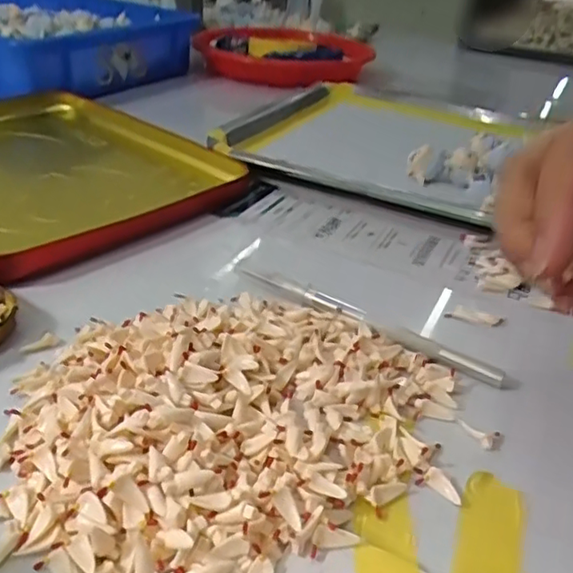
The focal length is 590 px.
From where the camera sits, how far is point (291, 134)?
0.697 metres

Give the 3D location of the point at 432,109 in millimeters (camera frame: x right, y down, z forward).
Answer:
(142, -173, 577)

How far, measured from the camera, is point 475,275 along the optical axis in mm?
339

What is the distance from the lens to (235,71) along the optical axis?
0.700 m

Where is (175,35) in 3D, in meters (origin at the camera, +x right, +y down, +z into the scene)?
(-0.121, -0.273, 0.644)

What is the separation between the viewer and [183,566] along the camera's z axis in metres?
0.176

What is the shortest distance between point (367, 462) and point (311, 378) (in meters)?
0.045

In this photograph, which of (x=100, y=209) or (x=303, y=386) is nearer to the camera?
(x=303, y=386)

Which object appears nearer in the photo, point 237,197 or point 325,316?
point 325,316

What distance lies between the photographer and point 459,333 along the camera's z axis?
30.1 cm

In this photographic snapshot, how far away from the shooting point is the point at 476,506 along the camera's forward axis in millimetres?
206

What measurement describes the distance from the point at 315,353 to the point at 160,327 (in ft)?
0.232

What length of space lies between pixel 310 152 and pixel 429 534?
1.828 ft

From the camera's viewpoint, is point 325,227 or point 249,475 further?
point 325,227

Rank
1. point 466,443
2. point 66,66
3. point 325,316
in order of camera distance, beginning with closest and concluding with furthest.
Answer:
point 466,443
point 325,316
point 66,66

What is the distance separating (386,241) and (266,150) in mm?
411

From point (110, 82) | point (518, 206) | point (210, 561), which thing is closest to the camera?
point (210, 561)

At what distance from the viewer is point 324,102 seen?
2.073ft

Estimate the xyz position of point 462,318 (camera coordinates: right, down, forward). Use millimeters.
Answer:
(90, 16, 300)

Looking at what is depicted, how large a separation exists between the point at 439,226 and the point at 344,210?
6.5 centimetres

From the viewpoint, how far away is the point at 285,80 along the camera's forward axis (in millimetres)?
678

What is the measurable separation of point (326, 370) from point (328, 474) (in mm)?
54

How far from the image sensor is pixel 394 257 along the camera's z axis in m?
0.348
